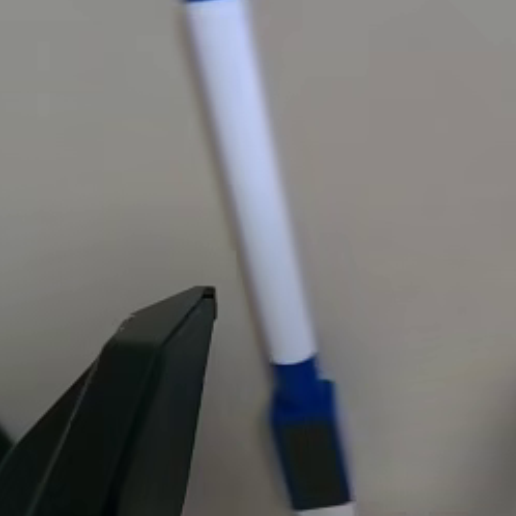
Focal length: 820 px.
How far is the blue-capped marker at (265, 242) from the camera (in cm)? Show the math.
Actual size ≈ 1.1 cm
Opposite edges: (240, 248), (293, 237)
Apparent size = √((293 - 240)² + (248 - 237)²) = 54 px
Distance from the camera = focal length · actual size / apparent size = 820 · 1.1 / 54 = 16.7 cm
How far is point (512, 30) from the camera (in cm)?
15.3
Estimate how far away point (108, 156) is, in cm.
15.7
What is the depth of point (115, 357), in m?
0.10
